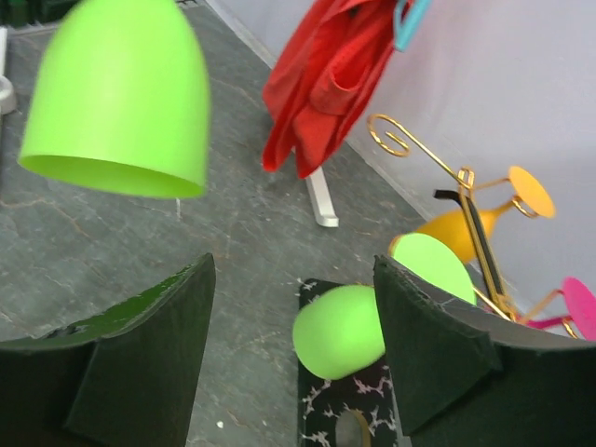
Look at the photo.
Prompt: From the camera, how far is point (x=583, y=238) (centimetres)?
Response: 61.8 cm, roughly.

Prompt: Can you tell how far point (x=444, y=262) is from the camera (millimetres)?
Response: Somewhere near 280 mm.

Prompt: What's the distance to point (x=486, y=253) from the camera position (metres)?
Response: 0.334 m, roughly.

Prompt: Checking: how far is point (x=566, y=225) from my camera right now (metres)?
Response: Roughly 0.620 m.

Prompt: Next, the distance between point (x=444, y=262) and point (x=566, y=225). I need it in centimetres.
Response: About 48.9 cm, straight-line.

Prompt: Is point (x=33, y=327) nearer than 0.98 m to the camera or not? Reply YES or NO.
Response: YES.

